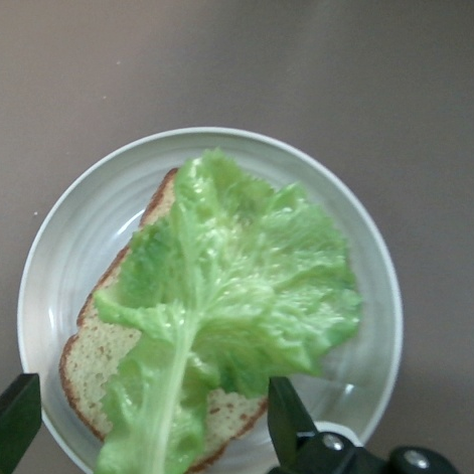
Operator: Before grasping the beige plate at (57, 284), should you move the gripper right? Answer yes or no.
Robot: No
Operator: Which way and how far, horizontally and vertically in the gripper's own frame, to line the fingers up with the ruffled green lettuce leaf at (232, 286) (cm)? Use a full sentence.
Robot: In the tool frame, pointing the fingers straight at the ruffled green lettuce leaf at (232, 286) calls for a shift of 3.4 centimetres right and 3.8 centimetres up.
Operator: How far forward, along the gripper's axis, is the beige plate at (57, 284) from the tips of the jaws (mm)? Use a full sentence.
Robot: The forward distance from the fingertips along the gripper's pointing direction to the beige plate at (57, 284) is 72 millimetres.
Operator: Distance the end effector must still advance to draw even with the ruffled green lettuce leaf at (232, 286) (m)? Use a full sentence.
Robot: The fingertips would draw even with the ruffled green lettuce leaf at (232, 286) after a forward move of 0.021 metres.
